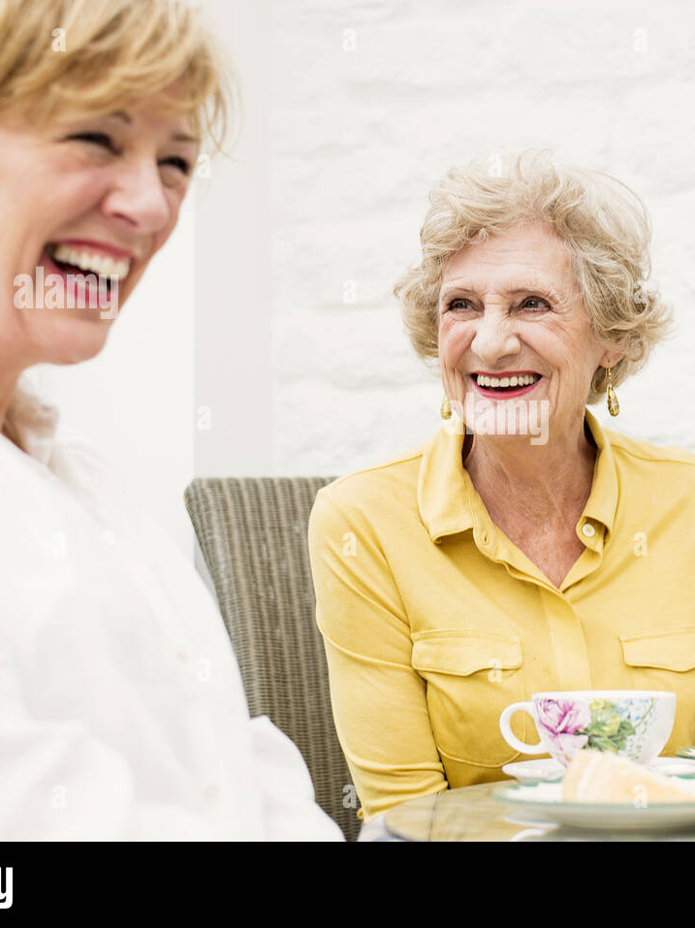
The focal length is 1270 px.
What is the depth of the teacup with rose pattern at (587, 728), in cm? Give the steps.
Edges: (499, 731), (674, 724)
Physical size: about 15.1 cm
Apparent size = sqrt((674 - 499)^2 + (731 - 724)^2) = 175 px
Depth = focal length * physical size / apparent size = 1270 * 15.1 / 175 = 109.6 cm
